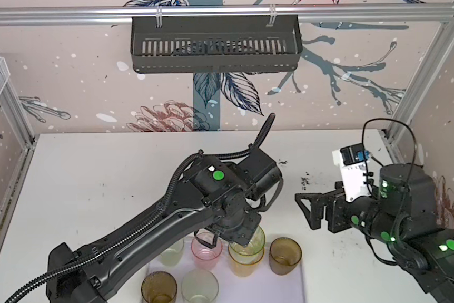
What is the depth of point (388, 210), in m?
0.557
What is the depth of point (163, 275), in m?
0.828
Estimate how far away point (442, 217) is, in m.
1.033
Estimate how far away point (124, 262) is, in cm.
46.8
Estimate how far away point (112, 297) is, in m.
0.471
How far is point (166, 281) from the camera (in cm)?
82.9
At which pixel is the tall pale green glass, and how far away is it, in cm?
(199, 286), 81.4 cm
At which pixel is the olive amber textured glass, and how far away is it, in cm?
(159, 292), 87.5 cm
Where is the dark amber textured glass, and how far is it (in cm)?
(285, 253), 91.8 cm
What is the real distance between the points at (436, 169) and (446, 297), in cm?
70.9
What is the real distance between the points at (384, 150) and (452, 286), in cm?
80.1
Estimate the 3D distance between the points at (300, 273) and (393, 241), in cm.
41.3
